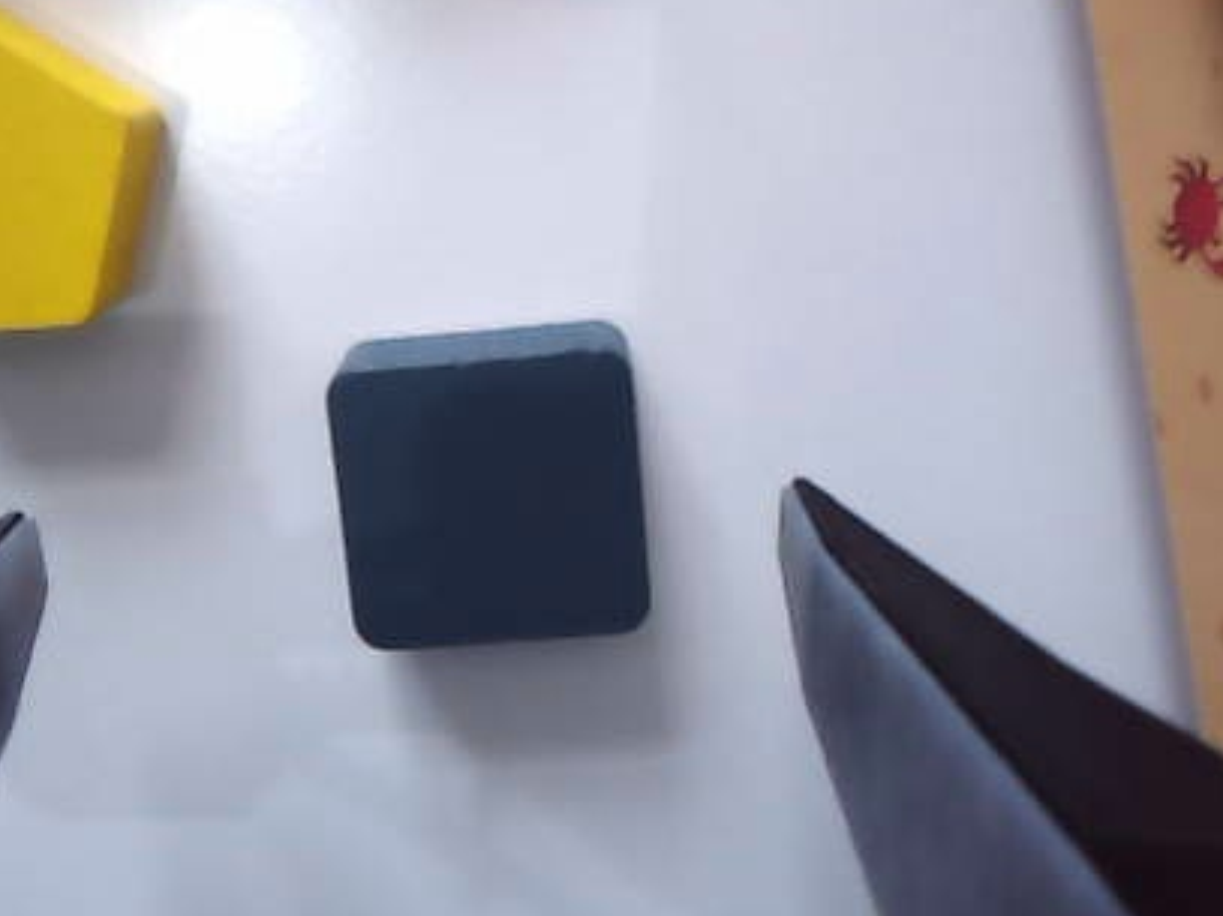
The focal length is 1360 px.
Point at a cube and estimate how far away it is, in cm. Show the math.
Location: (485, 445)
Edges: (475, 335), (501, 641)
Size in the image = √((501 − 475)² + (641 − 335)²) = 307 px
Real size ≈ 3.1 cm
Depth = focal length × real size ÷ size in the image = 1360 × 3.1 ÷ 307 = 13.7 cm
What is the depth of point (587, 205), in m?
0.139
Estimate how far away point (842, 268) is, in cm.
13.9
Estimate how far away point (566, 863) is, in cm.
15.8
